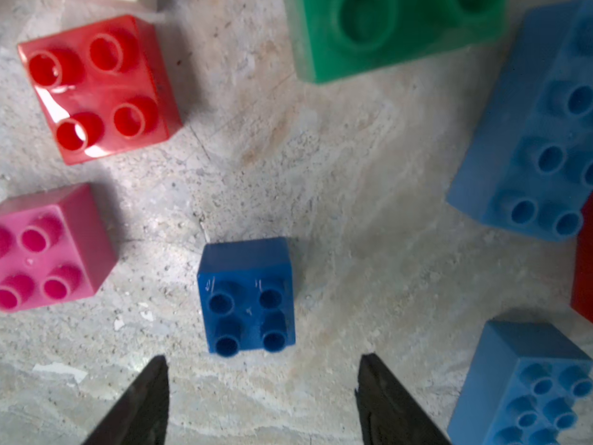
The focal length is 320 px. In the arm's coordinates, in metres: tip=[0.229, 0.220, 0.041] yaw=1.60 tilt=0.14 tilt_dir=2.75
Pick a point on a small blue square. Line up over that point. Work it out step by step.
Small blue square: pixel (245, 295)
Going straight down, the gripper lands at: (258, 335)
Gap right in the image: about -0.005 m
Gap up in the image: about 0.013 m
Image right, in the arm's axes = (cos(yaw), sin(yaw)) = (cos(1.60), sin(1.60)) = (-0.029, 1.000)
Image up, in the arm's axes = (-sin(yaw), cos(yaw)) = (-1.000, -0.029)
Move = gap right * image right + gap up * image up = -0.005 * (-0.029, 1.000) + 0.013 * (-1.000, -0.029) = (-0.013, -0.005) m
New position = tip + move = (0.229, 0.220) + (-0.013, -0.005) = (0.216, 0.215) m
Length of the move = sqrt((-0.013)^2 + (-0.005)^2) = 0.014 m
Already lined up (within 0.02 m)? 0.014 < 0.02, so yes
